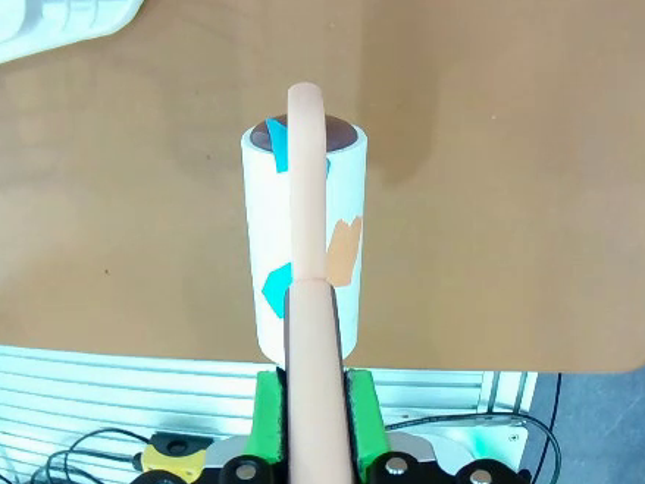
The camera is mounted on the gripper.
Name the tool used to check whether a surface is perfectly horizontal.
A spirit level
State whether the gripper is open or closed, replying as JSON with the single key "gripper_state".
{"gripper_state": "closed"}
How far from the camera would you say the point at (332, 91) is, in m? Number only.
0.344
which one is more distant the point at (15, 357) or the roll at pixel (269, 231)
point at (15, 357)
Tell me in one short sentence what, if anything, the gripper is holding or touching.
The gripper appears to be holding a long, pale pink, rod-like object.
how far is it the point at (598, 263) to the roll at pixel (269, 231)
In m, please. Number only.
0.283
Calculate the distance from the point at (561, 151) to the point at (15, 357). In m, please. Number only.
0.604
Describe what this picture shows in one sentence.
A wrist camera view looks down past a gripper with green parts and a long pale pink object toward a white cylinder with blue and orange patches on a brown surface, with cables and a ribbed metal edge below.
